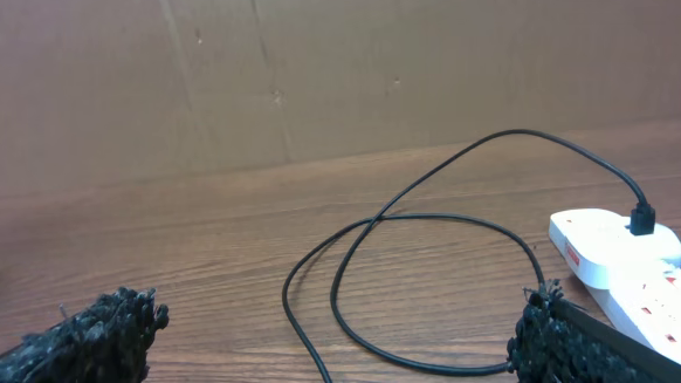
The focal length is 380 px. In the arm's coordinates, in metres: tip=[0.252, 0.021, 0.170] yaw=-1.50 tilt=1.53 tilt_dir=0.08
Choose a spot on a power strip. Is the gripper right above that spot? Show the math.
Power strip: pixel (660, 308)
Going straight down, the gripper lands: below the picture
Offset right in the picture ≈ 0.193 m
Offset up in the picture ≈ 0.120 m
Picture right, in the arm's axes = (cos(yaw), sin(yaw)) = (cos(-1.50), sin(-1.50)) = (0.071, -0.997)
Picture up, in the arm's axes = (-sin(yaw), cos(yaw)) = (0.997, 0.071)
Move = offset right * picture right + offset up * picture up = 0.193 * (0.071, -0.997) + 0.120 * (0.997, 0.071) = (0.133, -0.184) m
Target = tip + move = (0.252, 0.021) + (0.133, -0.184) = (0.385, -0.163) m
Length of the move = sqrt(0.133^2 + (-0.184)^2) = 0.227 m
Lined up (within 0.02 m)? 0.227 >= 0.02, so no
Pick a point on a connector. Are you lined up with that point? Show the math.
Connector: pixel (644, 213)
Going straight down, the gripper lands: below the picture
Offset right in the picture ≈ 0.200 m
Offset up in the picture ≈ 0.158 m
Picture right, in the arm's axes = (cos(yaw), sin(yaw)) = (cos(-1.50), sin(-1.50)) = (0.071, -0.997)
Picture up, in the arm's axes = (-sin(yaw), cos(yaw)) = (0.997, 0.071)
Move = offset right * picture right + offset up * picture up = 0.200 * (0.071, -0.997) + 0.158 * (0.997, 0.071) = (0.172, -0.188) m
Target = tip + move = (0.252, 0.021) + (0.172, -0.188) = (0.424, -0.167) m
Length of the move = sqrt(0.172^2 + (-0.188)^2) = 0.255 m
Lined up (within 0.02 m)? 0.255 >= 0.02, so no
